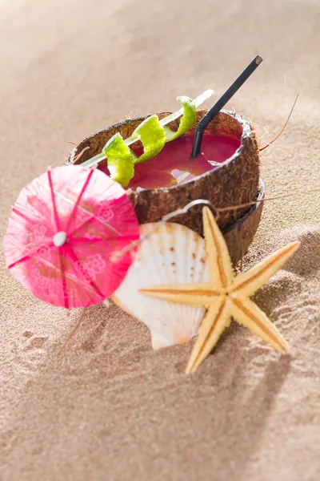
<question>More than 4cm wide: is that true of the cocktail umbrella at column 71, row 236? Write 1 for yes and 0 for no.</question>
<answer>1</answer>
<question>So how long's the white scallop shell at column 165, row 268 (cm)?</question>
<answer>7.7cm</answer>
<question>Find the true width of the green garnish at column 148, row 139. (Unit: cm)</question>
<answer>2.1cm</answer>
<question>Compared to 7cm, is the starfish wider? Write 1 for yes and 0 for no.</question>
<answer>1</answer>
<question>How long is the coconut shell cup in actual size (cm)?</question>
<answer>12.3cm</answer>
